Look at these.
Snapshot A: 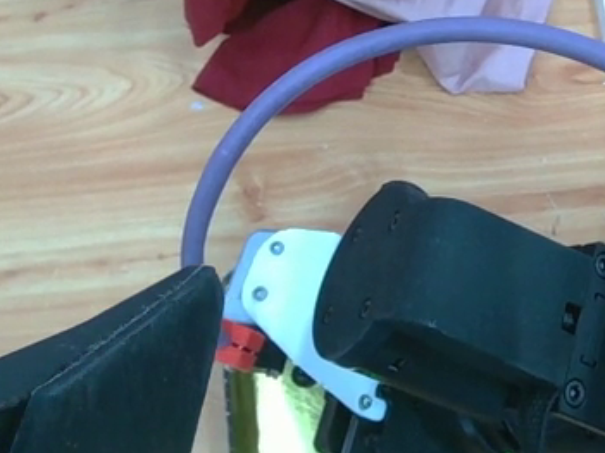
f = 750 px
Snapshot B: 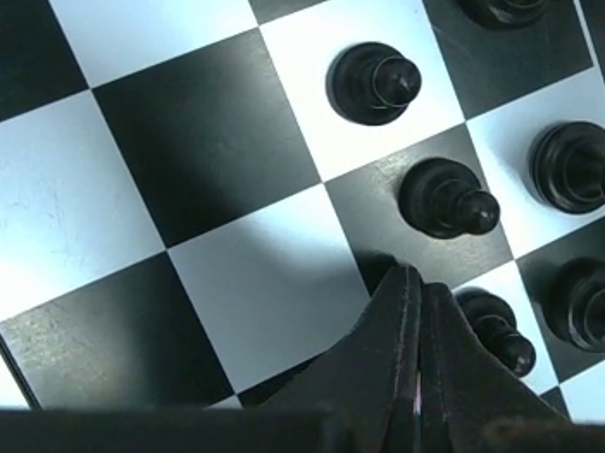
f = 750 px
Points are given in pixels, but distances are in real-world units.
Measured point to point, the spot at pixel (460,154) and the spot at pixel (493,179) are 9 millimetres apart.
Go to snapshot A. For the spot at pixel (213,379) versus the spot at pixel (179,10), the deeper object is the spot at pixel (179,10).
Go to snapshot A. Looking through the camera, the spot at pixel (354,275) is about 225 millimetres away.
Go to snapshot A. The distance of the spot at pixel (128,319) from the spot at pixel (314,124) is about 404 millimetres.
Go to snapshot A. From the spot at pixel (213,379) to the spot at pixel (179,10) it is 262 millimetres.
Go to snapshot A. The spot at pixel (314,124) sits 513 millimetres from the camera.
